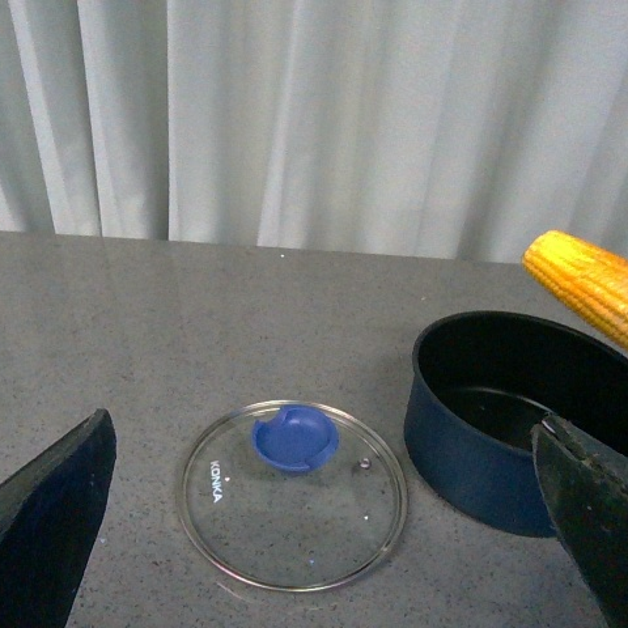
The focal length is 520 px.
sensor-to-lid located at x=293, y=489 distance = 0.385 m
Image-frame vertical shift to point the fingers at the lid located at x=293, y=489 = Down
